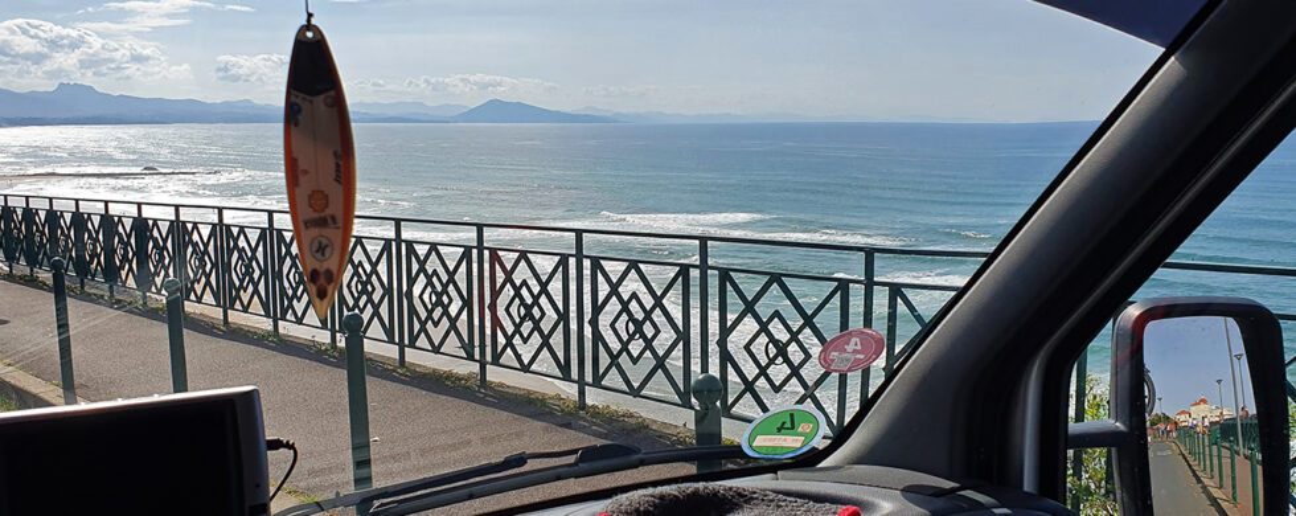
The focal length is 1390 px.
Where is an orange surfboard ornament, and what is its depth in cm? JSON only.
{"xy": [318, 166], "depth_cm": 89.4}
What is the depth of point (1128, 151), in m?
0.915
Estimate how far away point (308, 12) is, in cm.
92.1
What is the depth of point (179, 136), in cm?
99.6
